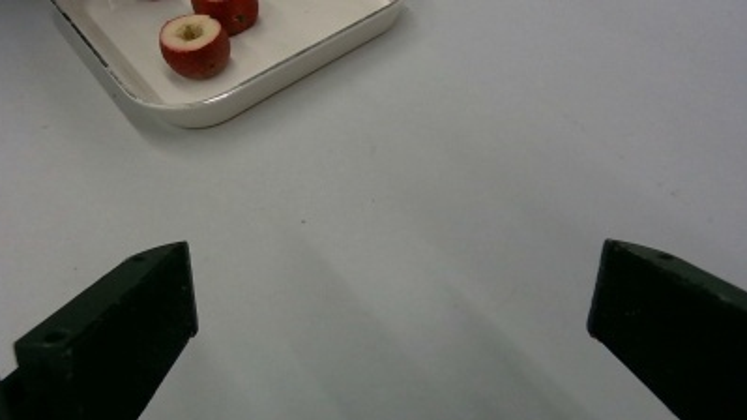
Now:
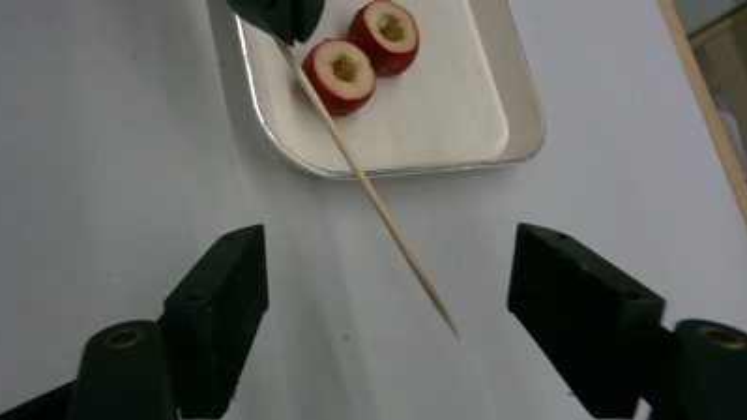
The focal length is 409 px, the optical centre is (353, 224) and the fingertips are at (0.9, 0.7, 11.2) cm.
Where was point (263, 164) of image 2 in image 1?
[170, 137]
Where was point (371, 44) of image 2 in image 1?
[208, 6]
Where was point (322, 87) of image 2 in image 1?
[176, 52]
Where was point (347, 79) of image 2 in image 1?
[196, 37]
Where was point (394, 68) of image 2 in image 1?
[244, 15]
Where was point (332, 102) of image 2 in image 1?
[193, 59]
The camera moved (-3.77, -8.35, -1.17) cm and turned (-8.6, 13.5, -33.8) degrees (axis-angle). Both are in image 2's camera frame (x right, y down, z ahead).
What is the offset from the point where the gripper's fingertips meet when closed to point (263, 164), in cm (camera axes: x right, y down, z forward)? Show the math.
In image 1: (170, 137)
Lens distortion: small
With the camera's turn undone = (170, 137) rotated by (8.6, -13.5, 33.8) degrees = (148, -81)
Shift in y = -81 - 164 = -245 px
Pixels from centre = -81 - 224 = -305 px
Depth = (focal length * move down - pixels from centre * move ahead) / shift = (409 * (-8.35) - (-305) * (-1.17)) / (-245) = (-3415.15 - 356.85) / (-245) = -3772 / (-245) = 15.4 cm
Right of the camera = (x - centre x) * depth / focal length = (263 - 353) * 15.4 / 409 = -3.4 cm
Down from the camera = (y - centre y) * depth / focal length = (164 - 224) * 15.4 / 409 = -2.3 cm
Offset = (right, down, depth) - fingertips = (-3.4, -2.3, 15.4) - (0.9, 0.7, 11.2) = (-4.3, -3.0, 4.2) cm
Between the fingers? no
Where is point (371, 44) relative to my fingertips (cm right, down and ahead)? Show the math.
In image 1: (208, 6)
Lens distortion: small
With the camera's turn undone = (208, 6) rotated by (8.6, -13.5, 33.8) degrees = (274, -186)
Shift in y = -186 - 44 = -230 px
Pixels from centre = -186 - 224 = -410 px
Depth = (focal length * move down - pixels from centre * move ahead) / shift = (409 * (-8.35) - (-410) * (-1.17)) / (-230) = (-3415.15 - 479.7) / (-230) = -3894.85 / (-230) = 16.9 cm
Right of the camera = (x - centre x) * depth / focal length = (371 - 353) * 16.9 / 409 = 0.7 cm
Down from the camera = (y - centre y) * depth / focal length = (44 - 224) * 16.9 / 409 = -7.4 cm
Offset = (right, down, depth) - fingertips = (0.7, -7.4, 16.9) - (0.9, 0.7, 11.2) = (-0.2, -8.1, 5.7) cm
Between the fingers? no
